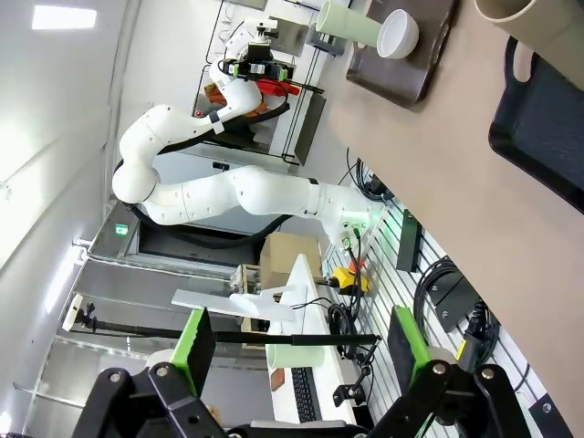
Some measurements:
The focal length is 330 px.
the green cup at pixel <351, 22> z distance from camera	658 millimeters.
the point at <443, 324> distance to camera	589 millimeters.
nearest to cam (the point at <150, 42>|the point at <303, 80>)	The point at <150, 42>.
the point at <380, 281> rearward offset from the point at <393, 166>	237 millimeters.
